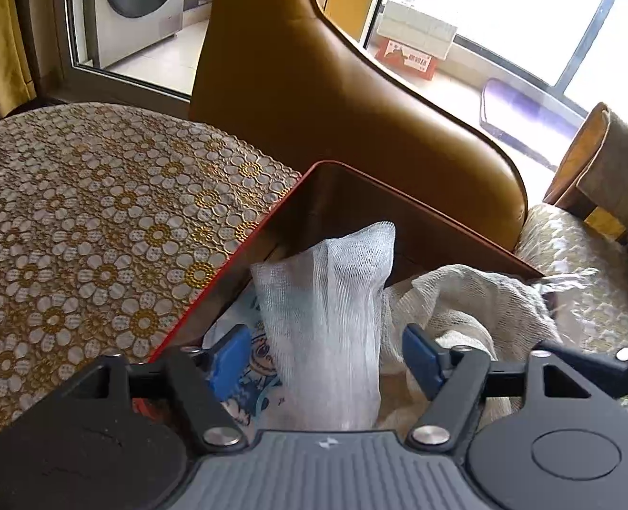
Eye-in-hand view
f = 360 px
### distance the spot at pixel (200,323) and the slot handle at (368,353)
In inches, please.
I can't spot any slot handle.

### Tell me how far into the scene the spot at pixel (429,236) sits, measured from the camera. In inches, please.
Its depth is about 8.4 inches.

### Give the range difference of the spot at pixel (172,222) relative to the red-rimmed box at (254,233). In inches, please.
2.6 inches farther.

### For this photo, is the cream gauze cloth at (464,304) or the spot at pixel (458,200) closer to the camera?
The cream gauze cloth at (464,304) is closer.

